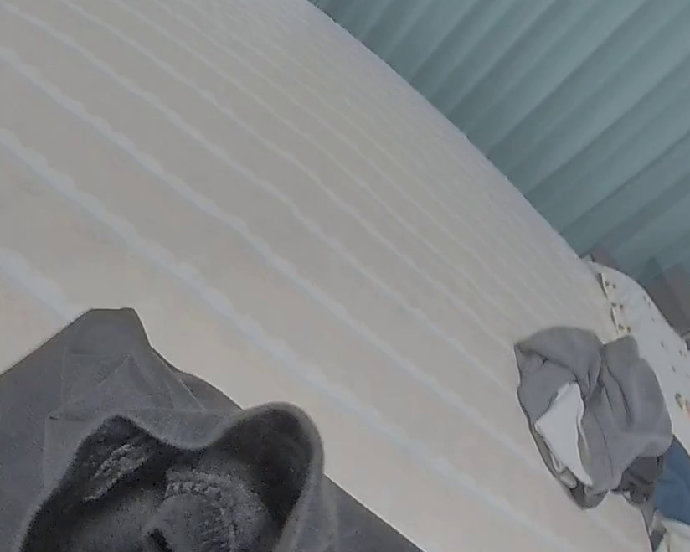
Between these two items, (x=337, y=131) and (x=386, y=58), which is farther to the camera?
(x=386, y=58)

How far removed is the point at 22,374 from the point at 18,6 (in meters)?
0.432

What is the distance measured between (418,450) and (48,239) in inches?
12.10

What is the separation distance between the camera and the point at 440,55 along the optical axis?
1.427 m

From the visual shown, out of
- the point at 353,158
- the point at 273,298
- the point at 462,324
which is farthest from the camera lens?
the point at 353,158

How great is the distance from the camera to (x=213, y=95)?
46.0cm

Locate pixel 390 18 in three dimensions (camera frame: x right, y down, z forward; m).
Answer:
(0.172, -0.871, 1.400)

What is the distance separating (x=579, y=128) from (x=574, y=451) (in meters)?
1.321

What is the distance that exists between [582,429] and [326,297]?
33.1 centimetres

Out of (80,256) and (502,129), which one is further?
(502,129)

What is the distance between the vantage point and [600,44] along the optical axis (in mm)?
1262

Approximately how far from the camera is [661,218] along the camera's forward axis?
148.4 centimetres

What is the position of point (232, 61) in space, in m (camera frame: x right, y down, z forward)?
(-0.141, -0.291, 0.550)

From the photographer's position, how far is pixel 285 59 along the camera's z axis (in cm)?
68.1

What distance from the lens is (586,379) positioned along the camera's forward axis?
51.1 cm

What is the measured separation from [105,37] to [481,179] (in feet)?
2.697

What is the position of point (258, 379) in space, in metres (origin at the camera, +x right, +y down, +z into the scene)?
(-0.056, 0.066, 0.273)

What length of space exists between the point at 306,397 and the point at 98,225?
0.183 m

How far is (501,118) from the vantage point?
1.481 meters

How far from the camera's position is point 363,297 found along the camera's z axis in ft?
1.319

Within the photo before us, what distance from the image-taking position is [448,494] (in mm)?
322

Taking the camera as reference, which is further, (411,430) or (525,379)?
(525,379)

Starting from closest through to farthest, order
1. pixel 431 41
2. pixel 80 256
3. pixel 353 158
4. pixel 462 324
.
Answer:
pixel 80 256 → pixel 462 324 → pixel 353 158 → pixel 431 41
